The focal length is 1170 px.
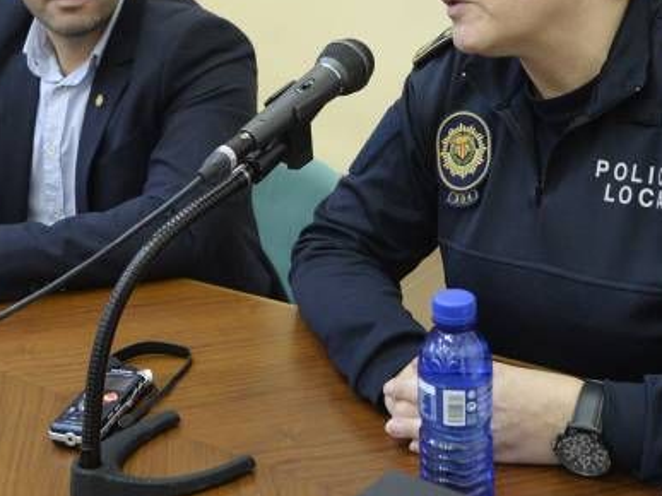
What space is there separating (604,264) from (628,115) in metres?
0.17

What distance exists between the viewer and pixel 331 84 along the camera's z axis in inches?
46.6

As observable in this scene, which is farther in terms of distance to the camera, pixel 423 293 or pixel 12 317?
pixel 423 293

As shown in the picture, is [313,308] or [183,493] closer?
[183,493]

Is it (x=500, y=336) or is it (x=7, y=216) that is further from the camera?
(x=7, y=216)

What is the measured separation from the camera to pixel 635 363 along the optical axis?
1.43m

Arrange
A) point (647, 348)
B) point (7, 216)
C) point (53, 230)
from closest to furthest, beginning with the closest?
1. point (647, 348)
2. point (53, 230)
3. point (7, 216)

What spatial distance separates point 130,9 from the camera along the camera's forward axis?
6.67 ft

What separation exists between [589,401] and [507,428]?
0.09 metres

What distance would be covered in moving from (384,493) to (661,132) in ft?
1.92

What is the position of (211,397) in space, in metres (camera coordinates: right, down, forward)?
(-0.14, 0.17, 1.38)

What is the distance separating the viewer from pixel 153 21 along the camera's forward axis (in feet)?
6.63

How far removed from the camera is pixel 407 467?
122 centimetres

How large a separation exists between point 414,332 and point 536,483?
262 millimetres

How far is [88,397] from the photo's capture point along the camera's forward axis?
3.62 feet

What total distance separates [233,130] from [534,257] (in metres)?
0.70

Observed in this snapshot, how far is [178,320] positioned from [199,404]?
250 mm

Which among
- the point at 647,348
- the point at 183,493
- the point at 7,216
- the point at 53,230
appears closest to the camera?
the point at 183,493

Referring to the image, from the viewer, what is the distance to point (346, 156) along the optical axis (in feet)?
11.6

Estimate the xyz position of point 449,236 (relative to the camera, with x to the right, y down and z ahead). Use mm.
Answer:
(152, -15, 1543)

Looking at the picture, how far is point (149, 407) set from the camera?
1347 mm

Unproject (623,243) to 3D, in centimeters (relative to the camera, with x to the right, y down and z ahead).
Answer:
(33, -1, 138)

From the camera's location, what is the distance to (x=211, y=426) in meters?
1.31
